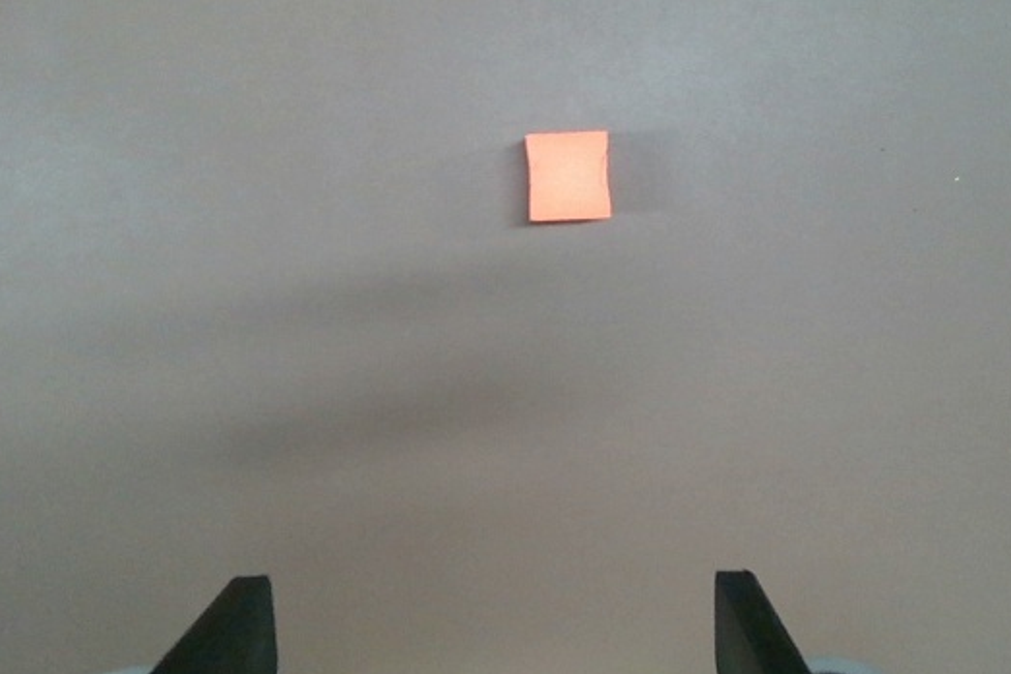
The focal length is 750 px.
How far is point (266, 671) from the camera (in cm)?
14.8
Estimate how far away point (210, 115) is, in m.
0.60
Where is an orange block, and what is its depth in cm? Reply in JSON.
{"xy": [570, 179], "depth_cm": 54.8}
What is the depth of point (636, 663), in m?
0.69
